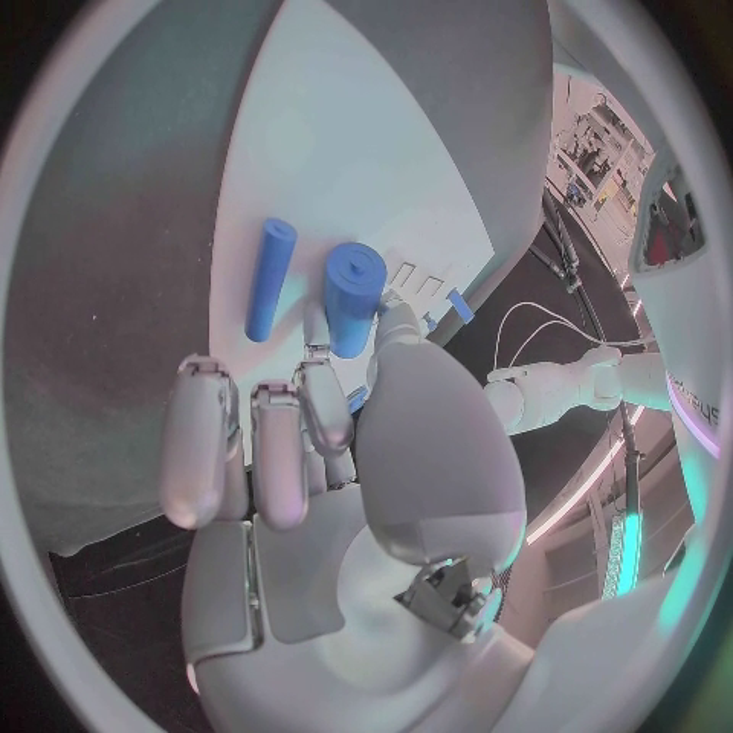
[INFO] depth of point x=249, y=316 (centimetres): 8.9
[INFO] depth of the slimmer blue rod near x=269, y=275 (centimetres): 7.6
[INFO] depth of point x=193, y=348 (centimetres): 9.4
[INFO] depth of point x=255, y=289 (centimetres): 8.0
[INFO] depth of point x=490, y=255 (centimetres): 29.4
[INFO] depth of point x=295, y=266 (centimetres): 9.9
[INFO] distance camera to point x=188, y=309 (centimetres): 7.7
